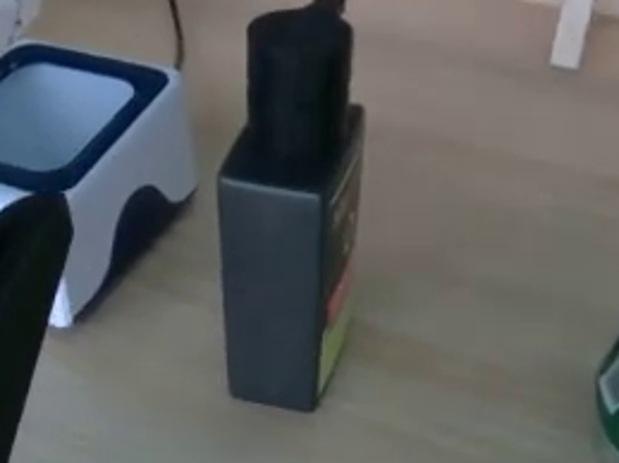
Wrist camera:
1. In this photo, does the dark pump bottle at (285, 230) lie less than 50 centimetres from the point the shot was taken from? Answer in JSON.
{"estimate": true}
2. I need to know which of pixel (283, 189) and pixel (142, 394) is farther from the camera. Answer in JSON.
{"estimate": "pixel (142, 394)"}
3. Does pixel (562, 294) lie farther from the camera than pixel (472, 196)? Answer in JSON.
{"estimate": false}
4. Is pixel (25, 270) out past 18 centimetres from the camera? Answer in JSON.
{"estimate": false}
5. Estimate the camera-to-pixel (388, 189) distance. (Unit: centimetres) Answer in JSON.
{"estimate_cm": 40.0}
